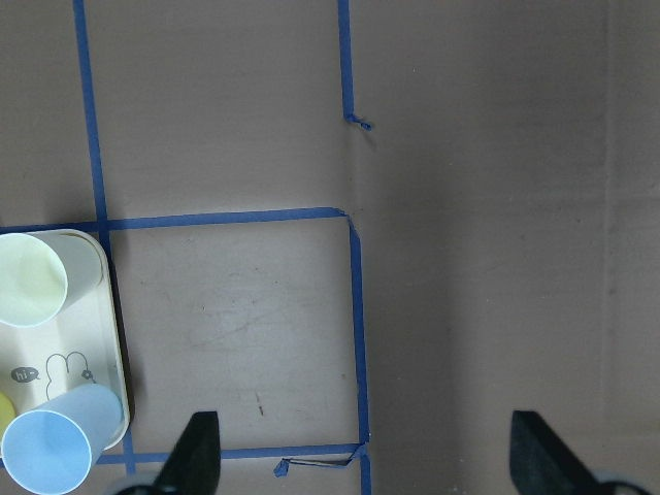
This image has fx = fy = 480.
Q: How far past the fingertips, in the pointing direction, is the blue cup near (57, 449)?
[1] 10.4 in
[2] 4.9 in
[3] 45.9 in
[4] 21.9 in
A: 1
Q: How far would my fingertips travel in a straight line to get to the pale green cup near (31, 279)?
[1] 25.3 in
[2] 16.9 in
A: 2
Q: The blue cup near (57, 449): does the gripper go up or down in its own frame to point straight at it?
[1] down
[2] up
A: 1
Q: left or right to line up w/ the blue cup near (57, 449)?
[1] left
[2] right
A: 1
